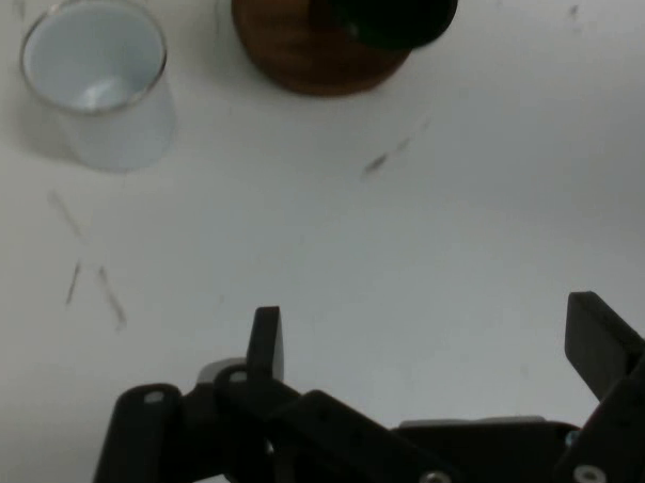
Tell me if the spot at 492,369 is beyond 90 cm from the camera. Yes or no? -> no
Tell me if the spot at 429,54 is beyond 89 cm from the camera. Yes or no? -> no
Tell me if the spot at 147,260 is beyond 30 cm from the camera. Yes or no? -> yes
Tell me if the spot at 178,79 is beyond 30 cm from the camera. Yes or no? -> yes
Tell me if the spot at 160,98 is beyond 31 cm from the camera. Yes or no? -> yes
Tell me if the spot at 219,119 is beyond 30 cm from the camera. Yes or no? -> yes
